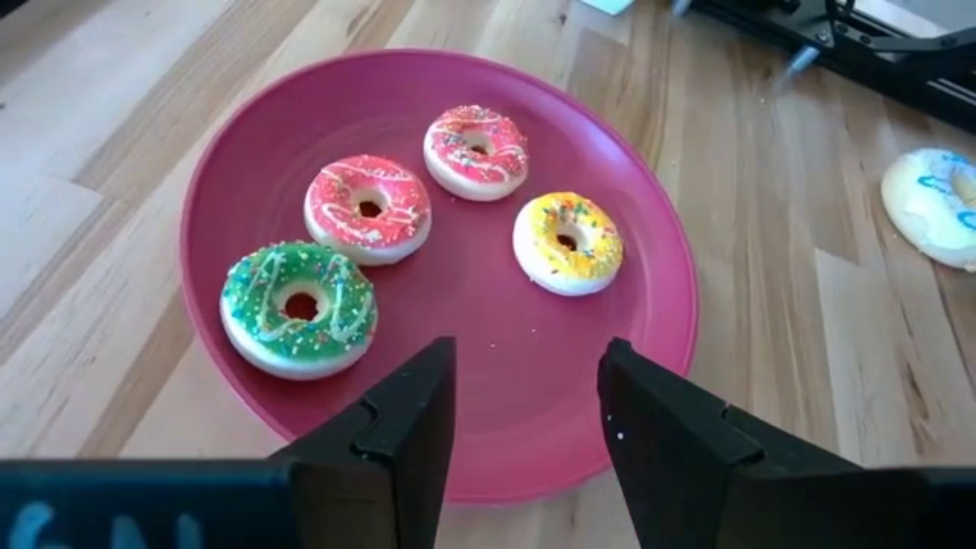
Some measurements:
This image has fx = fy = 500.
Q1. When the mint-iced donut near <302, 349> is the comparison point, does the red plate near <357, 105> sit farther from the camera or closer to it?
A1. Farther.

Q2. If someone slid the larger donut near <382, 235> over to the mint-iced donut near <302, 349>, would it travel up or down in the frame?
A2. Down.

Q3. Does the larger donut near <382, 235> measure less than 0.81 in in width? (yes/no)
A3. No.

